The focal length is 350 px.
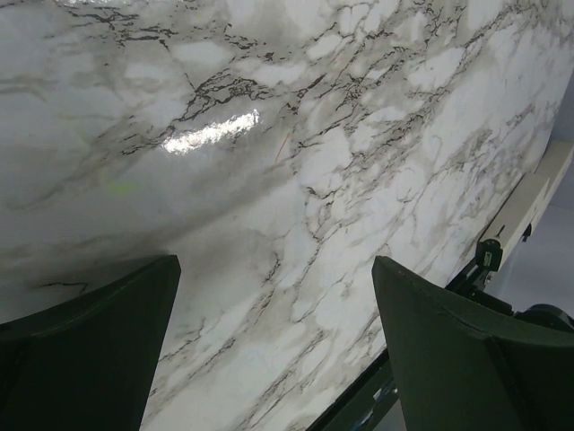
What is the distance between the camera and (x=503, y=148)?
43.2cm

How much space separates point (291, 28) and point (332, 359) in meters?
0.26

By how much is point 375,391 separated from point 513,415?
1.337ft

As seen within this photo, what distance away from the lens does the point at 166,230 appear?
145mm

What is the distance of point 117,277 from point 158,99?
7.0cm

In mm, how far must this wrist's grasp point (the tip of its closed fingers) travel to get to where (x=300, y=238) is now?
63

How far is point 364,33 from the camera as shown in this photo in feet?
0.60

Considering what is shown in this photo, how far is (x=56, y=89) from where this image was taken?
102mm

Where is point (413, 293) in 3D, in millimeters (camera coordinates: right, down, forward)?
(37, 22, 104)

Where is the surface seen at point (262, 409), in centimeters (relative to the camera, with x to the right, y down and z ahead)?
(-2.0, 13.8, 25.4)

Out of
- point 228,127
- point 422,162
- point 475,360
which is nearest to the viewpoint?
point 475,360

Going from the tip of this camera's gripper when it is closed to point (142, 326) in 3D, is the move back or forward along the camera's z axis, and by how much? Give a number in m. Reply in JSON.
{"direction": "back", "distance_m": 0.035}

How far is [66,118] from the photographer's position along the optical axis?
0.11 m

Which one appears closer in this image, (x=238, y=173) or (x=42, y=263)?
(x=42, y=263)

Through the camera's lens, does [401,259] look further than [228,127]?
Yes

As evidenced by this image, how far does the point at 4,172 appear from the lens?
101 millimetres

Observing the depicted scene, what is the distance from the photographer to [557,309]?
48.0 centimetres

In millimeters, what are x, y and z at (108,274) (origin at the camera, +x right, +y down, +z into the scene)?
(-70, 21, 134)

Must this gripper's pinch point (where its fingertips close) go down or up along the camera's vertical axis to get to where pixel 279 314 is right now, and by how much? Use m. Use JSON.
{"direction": "down", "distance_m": 0.042}

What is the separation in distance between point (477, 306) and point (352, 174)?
0.470 ft

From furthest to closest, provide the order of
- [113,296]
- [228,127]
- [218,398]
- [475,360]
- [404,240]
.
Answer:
[404,240]
[218,398]
[228,127]
[113,296]
[475,360]

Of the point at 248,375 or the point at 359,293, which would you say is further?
the point at 359,293

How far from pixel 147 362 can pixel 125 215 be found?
0.174ft

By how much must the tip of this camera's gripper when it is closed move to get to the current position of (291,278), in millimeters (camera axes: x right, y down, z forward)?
(8, 18, 70)

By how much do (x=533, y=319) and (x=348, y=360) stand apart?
0.29 meters

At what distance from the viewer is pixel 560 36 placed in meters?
0.43

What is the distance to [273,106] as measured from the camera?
160 millimetres
